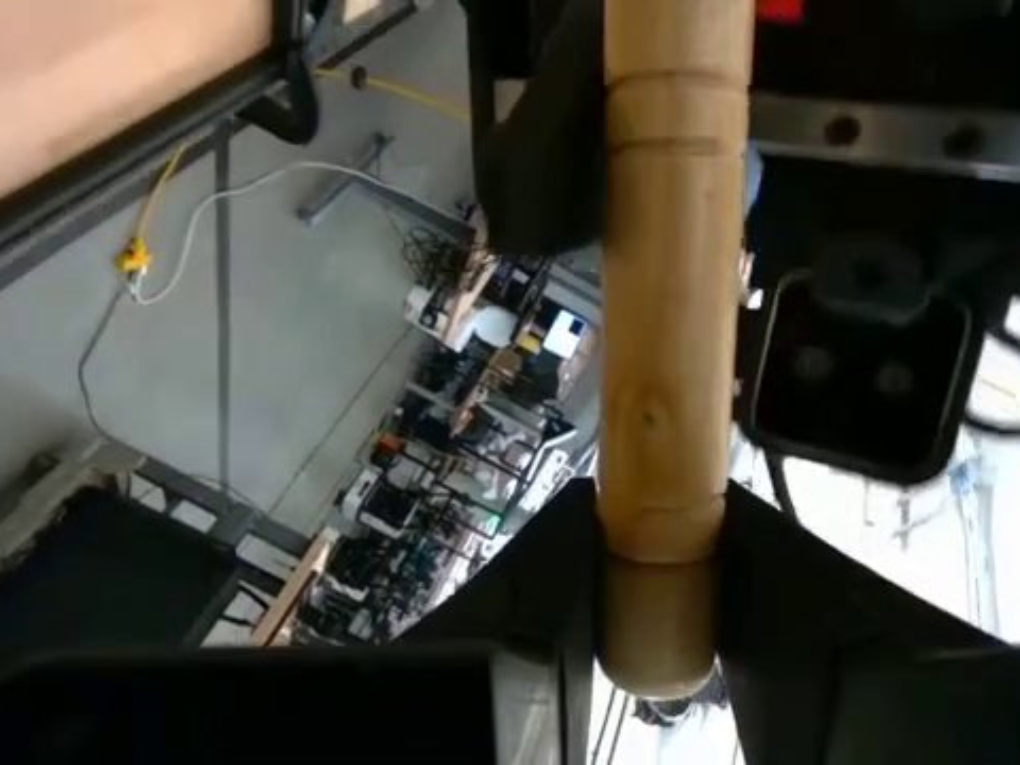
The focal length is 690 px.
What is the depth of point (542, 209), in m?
0.082
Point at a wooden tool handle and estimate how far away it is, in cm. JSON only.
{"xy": [681, 41], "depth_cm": 7.6}
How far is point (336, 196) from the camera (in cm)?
304.7
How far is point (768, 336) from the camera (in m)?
0.165
